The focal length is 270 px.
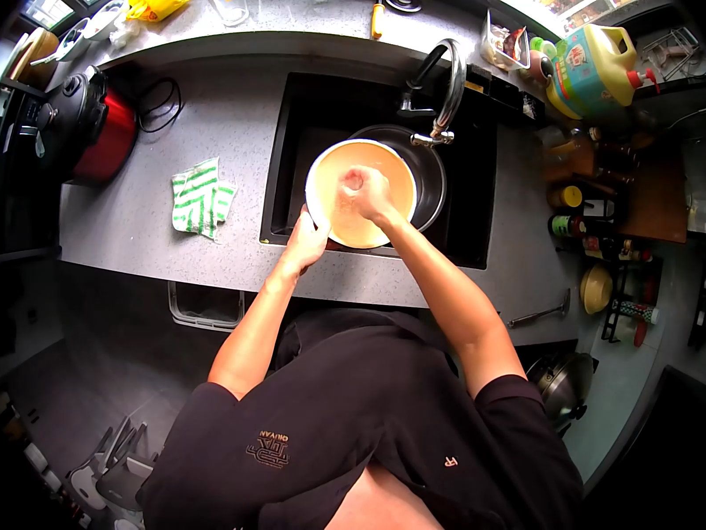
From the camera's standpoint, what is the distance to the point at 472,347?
341 millimetres

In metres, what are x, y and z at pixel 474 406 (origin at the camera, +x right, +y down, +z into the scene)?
(0.126, 0.147, 0.235)

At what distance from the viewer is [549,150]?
0.596 metres

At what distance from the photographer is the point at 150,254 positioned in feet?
1.882

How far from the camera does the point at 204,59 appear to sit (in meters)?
0.492

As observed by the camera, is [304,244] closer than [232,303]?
Yes

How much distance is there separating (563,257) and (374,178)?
2.513 ft

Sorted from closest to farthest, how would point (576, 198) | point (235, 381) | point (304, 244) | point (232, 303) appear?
point (235, 381), point (304, 244), point (576, 198), point (232, 303)

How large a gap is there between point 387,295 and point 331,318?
6.79 inches

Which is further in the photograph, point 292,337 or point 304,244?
point 292,337

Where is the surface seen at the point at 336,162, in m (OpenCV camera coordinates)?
(-0.032, -0.208, 0.527)

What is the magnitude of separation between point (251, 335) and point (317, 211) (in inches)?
9.84

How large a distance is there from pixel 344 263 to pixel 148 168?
0.597 meters

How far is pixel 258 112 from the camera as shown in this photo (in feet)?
1.873

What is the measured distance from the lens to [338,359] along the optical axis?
36.0cm

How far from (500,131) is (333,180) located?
1.755ft

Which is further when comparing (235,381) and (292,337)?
(292,337)

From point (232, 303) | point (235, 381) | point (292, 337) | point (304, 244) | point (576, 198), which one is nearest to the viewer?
point (235, 381)

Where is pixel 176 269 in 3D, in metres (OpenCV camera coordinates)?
(-0.456, 0.012, 0.597)

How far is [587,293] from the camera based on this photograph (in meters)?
0.714

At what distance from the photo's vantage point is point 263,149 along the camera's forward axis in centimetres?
58.5

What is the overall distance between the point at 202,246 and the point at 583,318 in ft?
4.457

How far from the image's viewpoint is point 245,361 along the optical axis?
38.4cm
